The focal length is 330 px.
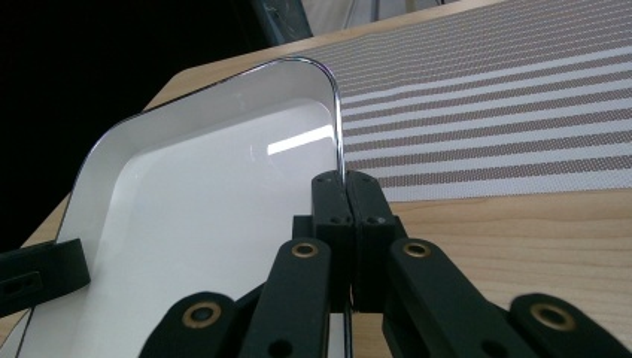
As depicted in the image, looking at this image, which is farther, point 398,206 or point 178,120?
point 398,206

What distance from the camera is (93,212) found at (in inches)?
7.31

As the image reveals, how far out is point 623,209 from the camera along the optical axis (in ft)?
0.598

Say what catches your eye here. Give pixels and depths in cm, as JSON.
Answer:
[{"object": "tray", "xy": [209, 202], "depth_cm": 17.7}]

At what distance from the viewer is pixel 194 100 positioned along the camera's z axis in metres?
0.189

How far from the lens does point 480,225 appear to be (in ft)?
0.670

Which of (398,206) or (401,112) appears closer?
(398,206)

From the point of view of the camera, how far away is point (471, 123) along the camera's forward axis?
0.879ft

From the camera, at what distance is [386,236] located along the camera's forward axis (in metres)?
0.076

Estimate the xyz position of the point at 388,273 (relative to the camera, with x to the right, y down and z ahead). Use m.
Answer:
(0.016, 0.021, 0.071)

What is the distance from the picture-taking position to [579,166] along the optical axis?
0.685 feet

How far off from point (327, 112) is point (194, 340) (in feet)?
0.462

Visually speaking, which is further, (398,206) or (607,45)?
(607,45)

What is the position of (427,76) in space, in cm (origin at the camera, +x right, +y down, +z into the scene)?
(11.6, -10.6, 33.5)

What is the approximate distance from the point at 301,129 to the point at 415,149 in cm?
13.0

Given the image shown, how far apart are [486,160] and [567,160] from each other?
0.048 metres

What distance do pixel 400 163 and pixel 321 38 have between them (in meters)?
0.319

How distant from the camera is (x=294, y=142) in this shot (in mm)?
173
